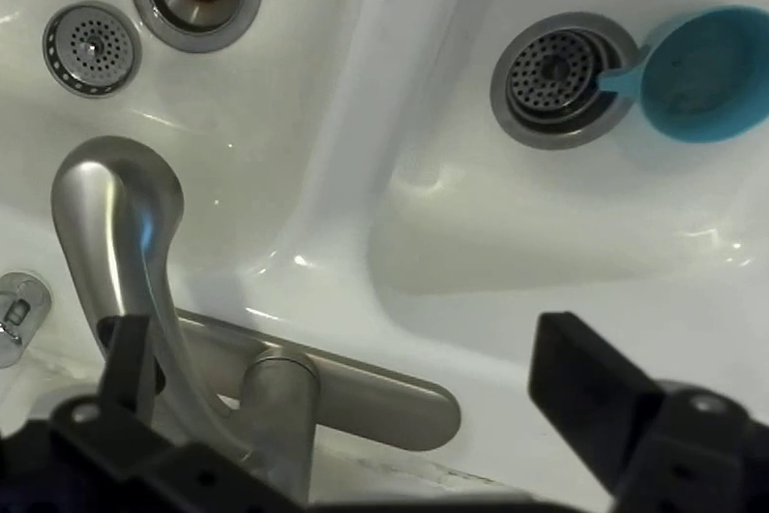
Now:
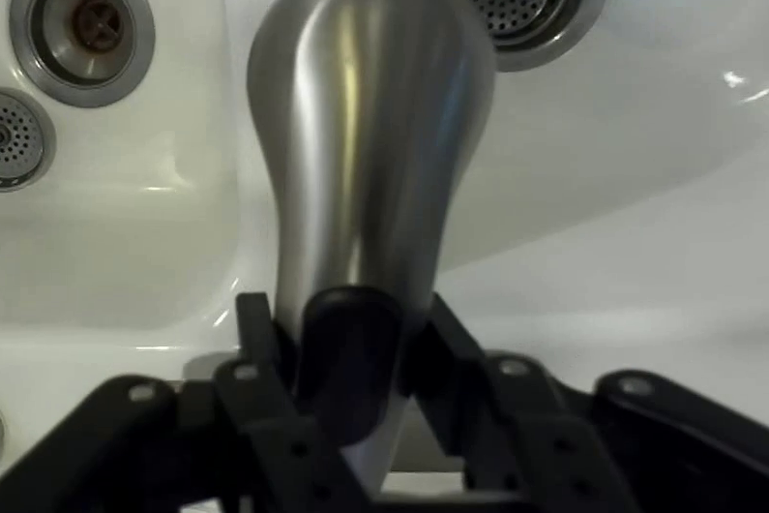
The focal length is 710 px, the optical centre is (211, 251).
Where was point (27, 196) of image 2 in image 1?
[99, 105]
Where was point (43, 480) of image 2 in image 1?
on the gripper
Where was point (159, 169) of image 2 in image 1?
[218, 123]
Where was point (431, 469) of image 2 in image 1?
[365, 435]
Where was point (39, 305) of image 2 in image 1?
hidden
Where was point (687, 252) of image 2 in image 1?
hidden
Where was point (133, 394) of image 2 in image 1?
on the gripper
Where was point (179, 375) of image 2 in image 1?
[204, 311]
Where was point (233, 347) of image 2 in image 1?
[253, 304]
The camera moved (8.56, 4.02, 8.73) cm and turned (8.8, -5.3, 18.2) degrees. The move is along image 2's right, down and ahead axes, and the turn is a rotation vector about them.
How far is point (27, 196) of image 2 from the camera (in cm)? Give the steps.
Match in image 1: (99, 105)
Lens distortion: small
Without the rotation = (99, 105) rotated by (-8.8, 5.3, -18.2) degrees = (144, 246)
Shift in x = 144 - 27 = 117 px
Pixels from centre = 144 - 211 = -67 px
Depth = (focal length * move right - pixels from centre * move ahead) / shift = (710 * 8.56 - (-67) * 8.73) / 117 = (6077.6 - (-584.91)) / 117 = 6662.51 / 117 = 56.9 cm
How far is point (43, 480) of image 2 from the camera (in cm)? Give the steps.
Match in image 1: it moves with the camera, so can't triangulate
Estimated depth: about 9.8 cm
